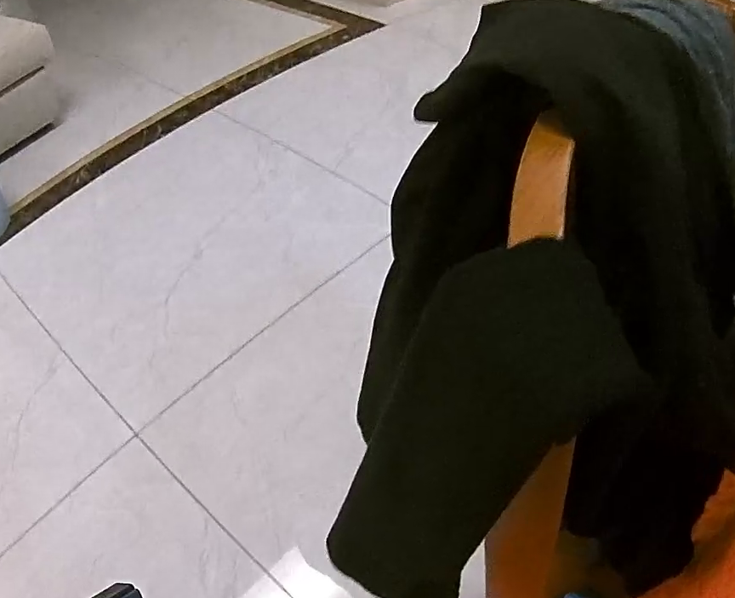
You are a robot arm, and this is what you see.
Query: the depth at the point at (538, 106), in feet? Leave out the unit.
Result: 0.9
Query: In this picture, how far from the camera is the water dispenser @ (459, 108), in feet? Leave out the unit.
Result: Not in view
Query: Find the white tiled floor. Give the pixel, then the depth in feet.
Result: (128, 319), 4.4 feet
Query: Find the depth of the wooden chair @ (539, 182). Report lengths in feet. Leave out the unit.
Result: 0.8
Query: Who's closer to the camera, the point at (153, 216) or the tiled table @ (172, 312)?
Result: Not found
